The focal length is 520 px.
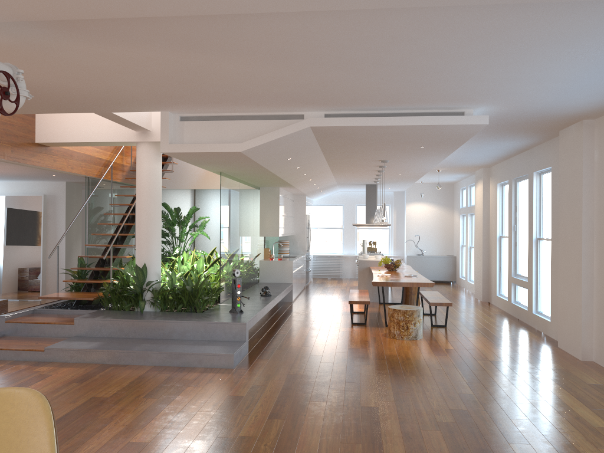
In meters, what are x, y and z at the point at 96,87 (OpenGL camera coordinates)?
(-1.82, 1.24, -4.64)

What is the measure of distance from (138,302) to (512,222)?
6.23 m

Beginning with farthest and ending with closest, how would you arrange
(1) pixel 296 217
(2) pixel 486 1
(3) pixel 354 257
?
(3) pixel 354 257 > (1) pixel 296 217 > (2) pixel 486 1

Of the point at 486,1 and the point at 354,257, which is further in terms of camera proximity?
the point at 354,257

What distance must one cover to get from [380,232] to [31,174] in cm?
946

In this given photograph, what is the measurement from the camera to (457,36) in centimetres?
336

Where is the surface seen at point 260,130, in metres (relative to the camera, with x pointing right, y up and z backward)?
(-0.45, 1.04, -5.64)

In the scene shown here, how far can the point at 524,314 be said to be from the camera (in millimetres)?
8301

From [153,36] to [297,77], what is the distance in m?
1.30

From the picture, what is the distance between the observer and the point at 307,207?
1321cm

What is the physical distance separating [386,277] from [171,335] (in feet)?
11.6

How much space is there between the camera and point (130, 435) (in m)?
3.69

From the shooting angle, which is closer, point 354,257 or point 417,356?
point 417,356

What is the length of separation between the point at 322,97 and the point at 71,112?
110 inches

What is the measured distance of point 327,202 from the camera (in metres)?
15.4

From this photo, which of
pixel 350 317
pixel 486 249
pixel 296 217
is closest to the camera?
pixel 350 317

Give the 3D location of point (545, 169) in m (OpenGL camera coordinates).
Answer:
(3.50, 0.82, -7.51)

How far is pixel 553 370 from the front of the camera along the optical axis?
17.9 ft

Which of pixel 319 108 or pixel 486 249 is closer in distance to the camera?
pixel 319 108

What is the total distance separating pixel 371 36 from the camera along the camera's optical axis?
3.36 metres

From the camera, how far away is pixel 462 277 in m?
13.5

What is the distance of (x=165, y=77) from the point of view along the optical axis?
4.33m

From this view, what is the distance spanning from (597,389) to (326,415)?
104 inches
